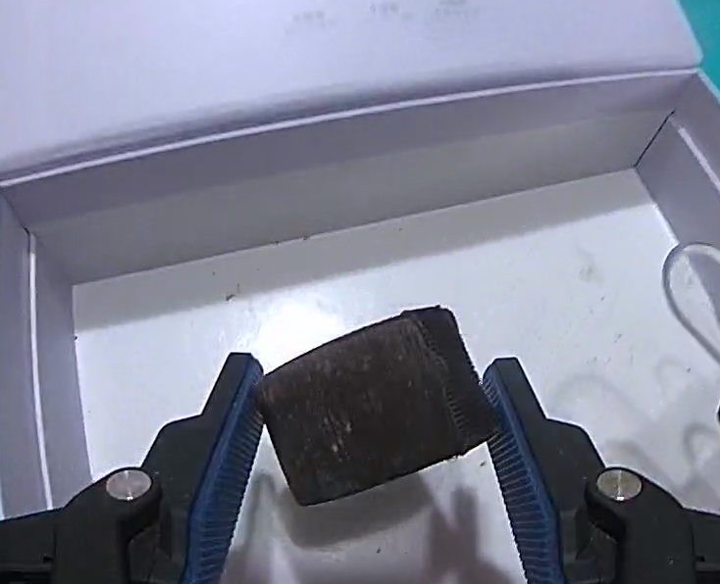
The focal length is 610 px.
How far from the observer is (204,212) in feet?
0.538

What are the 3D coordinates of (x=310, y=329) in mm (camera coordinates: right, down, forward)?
(-15, 11, 179)

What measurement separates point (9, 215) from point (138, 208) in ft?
0.117

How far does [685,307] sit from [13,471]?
208mm

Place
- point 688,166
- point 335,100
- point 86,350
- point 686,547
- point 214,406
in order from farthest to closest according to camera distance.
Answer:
point 688,166, point 86,350, point 335,100, point 214,406, point 686,547

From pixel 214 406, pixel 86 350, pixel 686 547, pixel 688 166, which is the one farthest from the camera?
pixel 688 166

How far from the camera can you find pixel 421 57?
14.9cm

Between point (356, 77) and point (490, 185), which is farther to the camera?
point (490, 185)

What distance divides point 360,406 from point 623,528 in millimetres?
45

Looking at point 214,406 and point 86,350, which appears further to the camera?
point 86,350

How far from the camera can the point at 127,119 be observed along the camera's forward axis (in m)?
0.134

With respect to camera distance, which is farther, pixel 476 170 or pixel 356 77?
pixel 476 170

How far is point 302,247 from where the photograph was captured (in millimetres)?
190

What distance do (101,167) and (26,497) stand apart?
0.261 ft

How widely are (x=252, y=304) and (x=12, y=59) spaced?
0.099m

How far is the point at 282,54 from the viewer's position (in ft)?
0.467

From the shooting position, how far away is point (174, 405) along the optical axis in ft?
0.541

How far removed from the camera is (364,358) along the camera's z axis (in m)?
0.098

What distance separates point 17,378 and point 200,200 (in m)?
0.069

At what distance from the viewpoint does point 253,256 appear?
18.7 cm

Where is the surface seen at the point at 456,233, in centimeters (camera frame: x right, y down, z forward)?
(3.2, -1.9, 19.7)

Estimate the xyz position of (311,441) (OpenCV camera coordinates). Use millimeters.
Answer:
(-8, 25, 99)

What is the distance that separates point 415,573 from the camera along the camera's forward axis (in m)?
0.150
